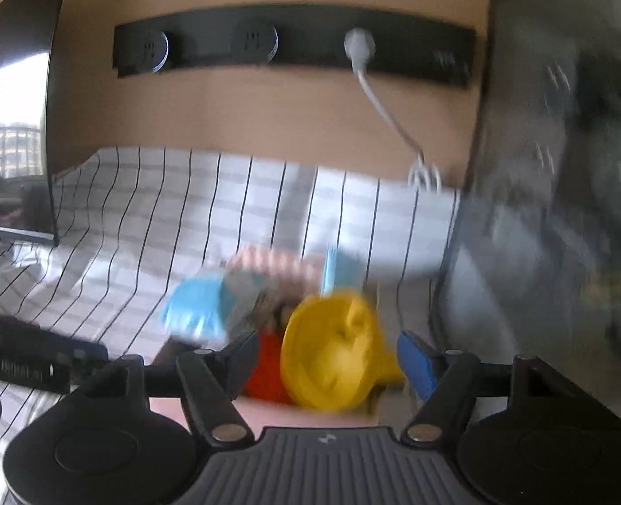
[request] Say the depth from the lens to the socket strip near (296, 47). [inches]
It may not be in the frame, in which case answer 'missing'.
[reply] The camera sees the socket strip near (296, 47) at a depth of 12.5 in.
